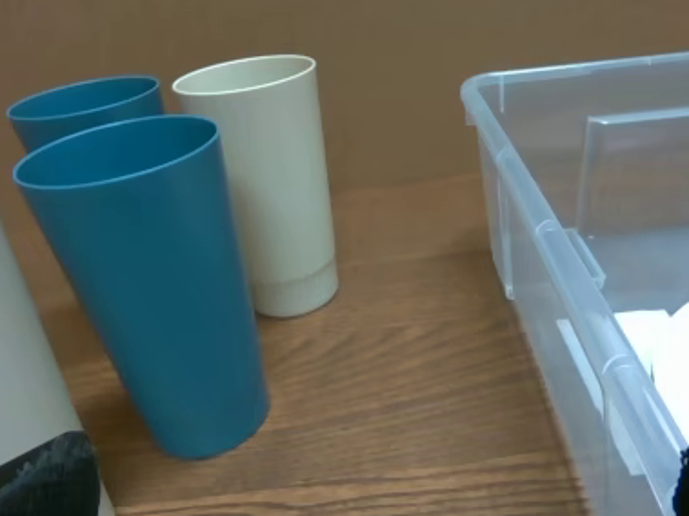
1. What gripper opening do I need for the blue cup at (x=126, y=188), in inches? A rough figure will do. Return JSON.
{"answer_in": 3}
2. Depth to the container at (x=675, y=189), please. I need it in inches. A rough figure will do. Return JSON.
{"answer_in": 18}
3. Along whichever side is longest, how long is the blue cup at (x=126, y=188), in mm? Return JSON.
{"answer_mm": 179}
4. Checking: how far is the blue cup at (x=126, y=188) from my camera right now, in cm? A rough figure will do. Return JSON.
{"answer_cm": 23}
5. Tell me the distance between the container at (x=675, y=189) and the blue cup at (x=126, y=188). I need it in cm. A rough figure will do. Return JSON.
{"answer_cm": 40}
